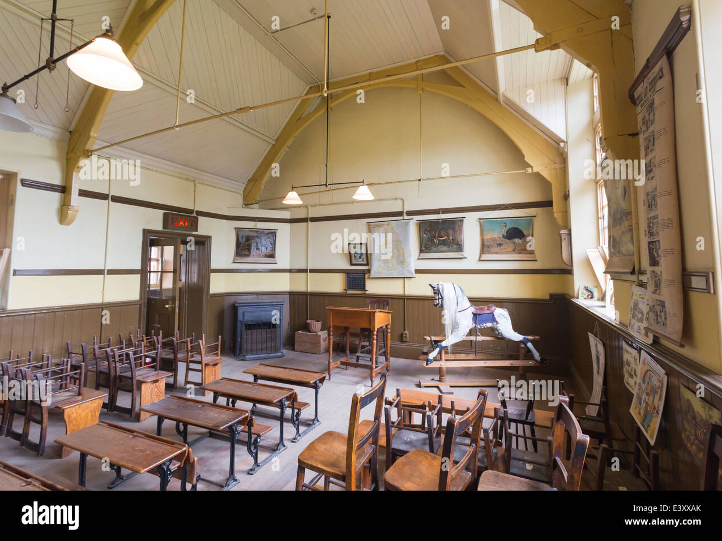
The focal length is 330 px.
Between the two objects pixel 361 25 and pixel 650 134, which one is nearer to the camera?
pixel 650 134

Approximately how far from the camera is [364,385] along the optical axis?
5335 millimetres

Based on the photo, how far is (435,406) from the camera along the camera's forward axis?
3.03 m

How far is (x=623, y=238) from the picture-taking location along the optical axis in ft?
8.80

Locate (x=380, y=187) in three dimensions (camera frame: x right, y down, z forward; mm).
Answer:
(439, -1830, 7266)

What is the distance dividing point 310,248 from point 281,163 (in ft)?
7.70

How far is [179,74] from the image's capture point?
14.3 ft

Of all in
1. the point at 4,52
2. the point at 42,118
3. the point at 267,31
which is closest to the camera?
the point at 4,52

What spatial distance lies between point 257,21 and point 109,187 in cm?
383

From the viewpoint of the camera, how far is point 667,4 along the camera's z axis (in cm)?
184

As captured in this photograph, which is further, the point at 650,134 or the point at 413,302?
the point at 413,302

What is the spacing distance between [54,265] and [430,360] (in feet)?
19.6

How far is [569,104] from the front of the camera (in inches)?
186

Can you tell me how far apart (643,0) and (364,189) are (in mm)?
3900

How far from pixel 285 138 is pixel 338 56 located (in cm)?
225

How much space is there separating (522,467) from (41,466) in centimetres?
419

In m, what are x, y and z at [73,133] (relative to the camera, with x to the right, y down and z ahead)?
(-4.48, -2.14, 5.13)

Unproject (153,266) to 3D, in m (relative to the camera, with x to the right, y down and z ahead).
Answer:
(-4.21, -0.08, 6.67)

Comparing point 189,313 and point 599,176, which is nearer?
point 599,176

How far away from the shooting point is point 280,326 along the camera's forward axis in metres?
7.36

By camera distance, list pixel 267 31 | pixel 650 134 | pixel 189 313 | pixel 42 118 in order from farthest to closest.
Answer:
pixel 189 313, pixel 267 31, pixel 42 118, pixel 650 134

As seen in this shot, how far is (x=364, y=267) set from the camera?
24.2 ft

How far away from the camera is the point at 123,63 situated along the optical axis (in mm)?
2192
